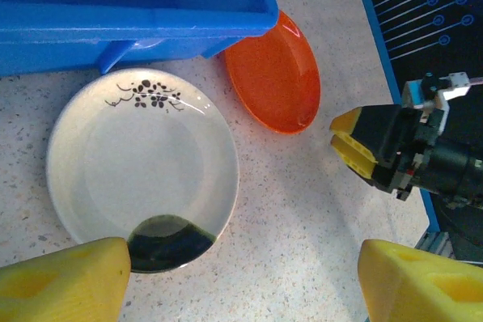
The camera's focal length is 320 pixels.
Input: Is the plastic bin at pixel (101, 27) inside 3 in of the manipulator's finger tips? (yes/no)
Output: No.
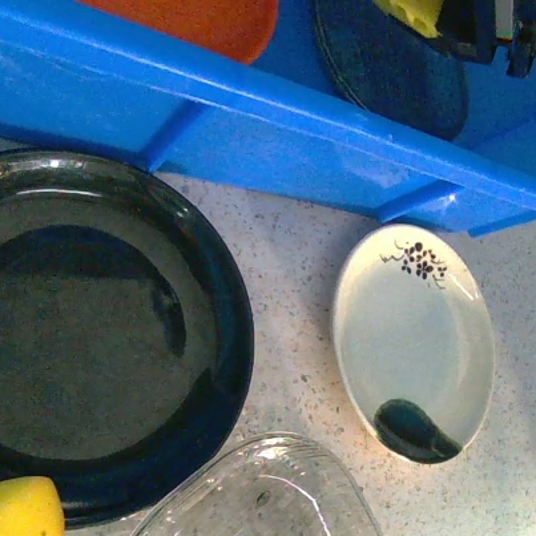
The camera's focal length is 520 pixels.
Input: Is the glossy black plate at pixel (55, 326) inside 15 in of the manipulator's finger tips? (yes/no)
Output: Yes.
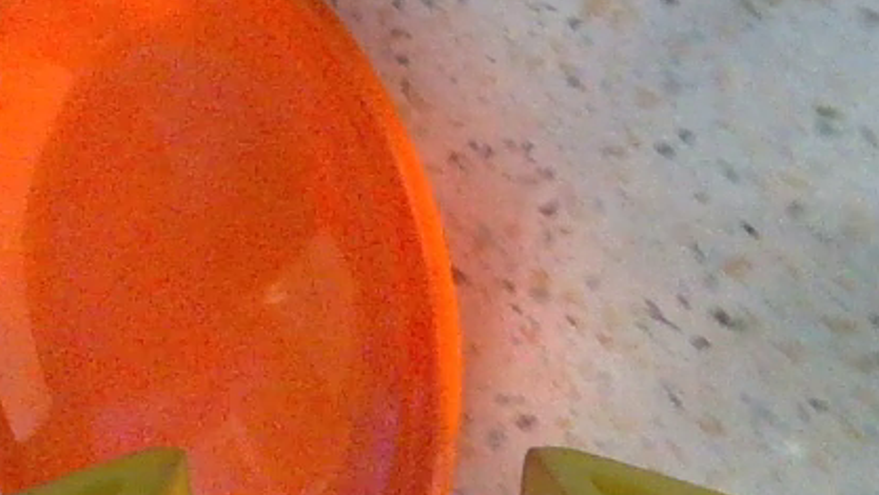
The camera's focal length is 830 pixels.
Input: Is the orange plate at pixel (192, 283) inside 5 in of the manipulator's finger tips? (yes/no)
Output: Yes.
